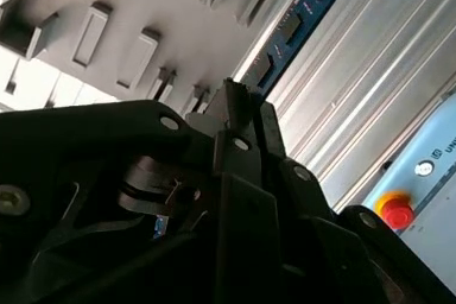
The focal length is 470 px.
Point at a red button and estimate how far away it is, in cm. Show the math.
Location: (397, 213)
Edge pixels: (389, 200), (405, 227)
Size in the image = sqrt((405 - 389)**2 + (227 - 200)**2) = 31 px
Physical size ~ 3.1 cm
Depth = focal length * physical size / size in the image = 470 * 3.1 / 31 = 47.0 cm
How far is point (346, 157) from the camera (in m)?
0.484
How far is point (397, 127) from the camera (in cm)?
46.6
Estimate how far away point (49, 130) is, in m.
0.096
